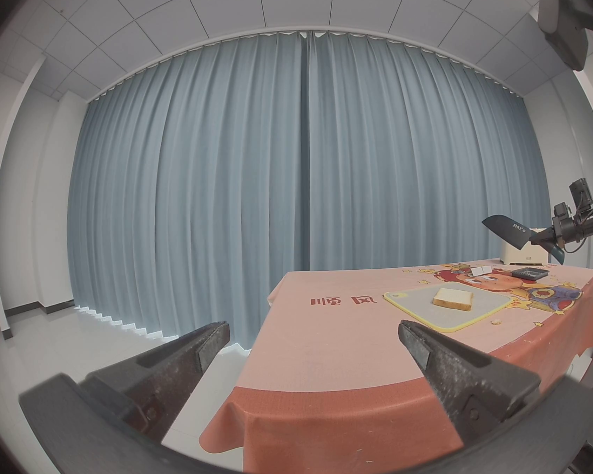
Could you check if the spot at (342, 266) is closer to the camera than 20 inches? No.
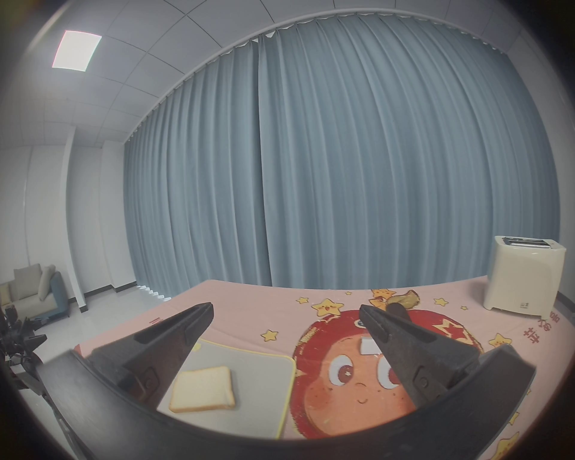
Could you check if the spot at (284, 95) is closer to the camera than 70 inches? Yes.
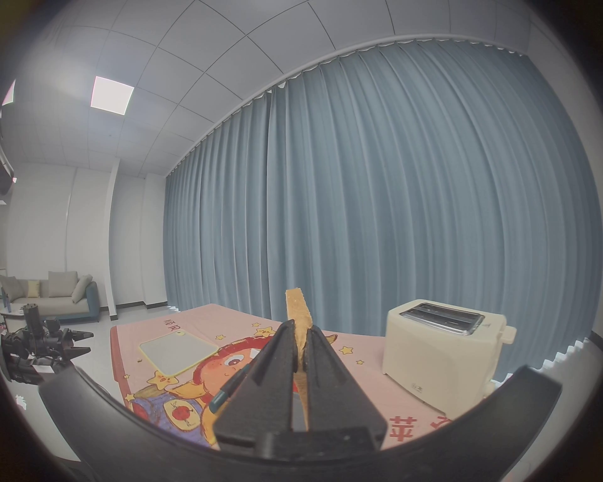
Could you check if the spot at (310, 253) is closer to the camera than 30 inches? No.
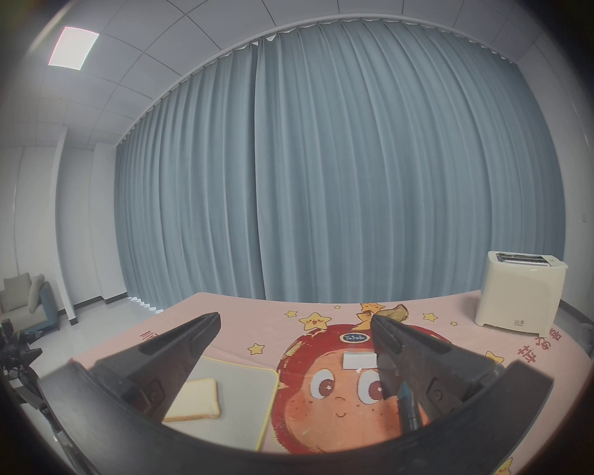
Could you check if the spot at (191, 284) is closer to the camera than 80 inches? Yes.
